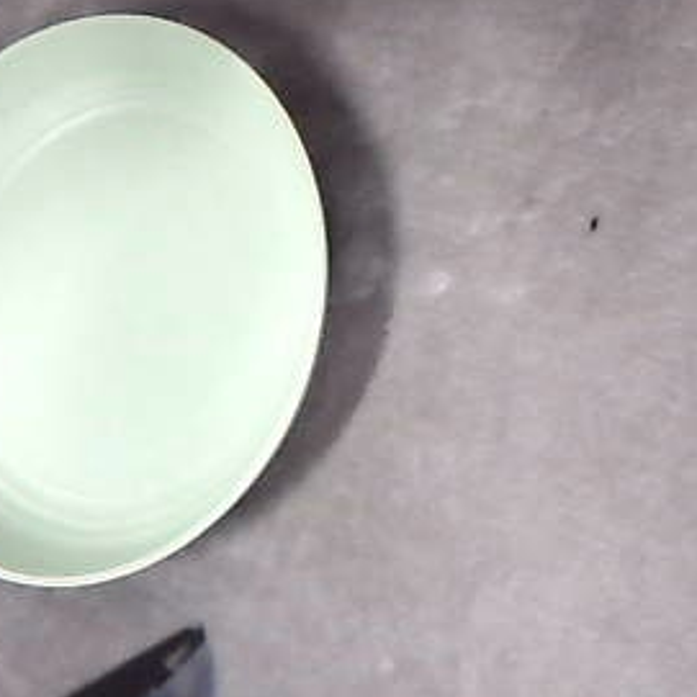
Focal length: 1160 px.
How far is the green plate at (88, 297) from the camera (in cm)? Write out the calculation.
Real size ≈ 20.0 cm
Edge pixels: (90, 16), (90, 585)
Size in the image = 585 - 16 = 569 px
Depth = focal length × real size / size in the image = 1160 × 20.0 / 569 = 40.8 cm
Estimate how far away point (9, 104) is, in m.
0.43
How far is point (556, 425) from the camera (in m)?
0.36
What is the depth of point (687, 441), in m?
0.35
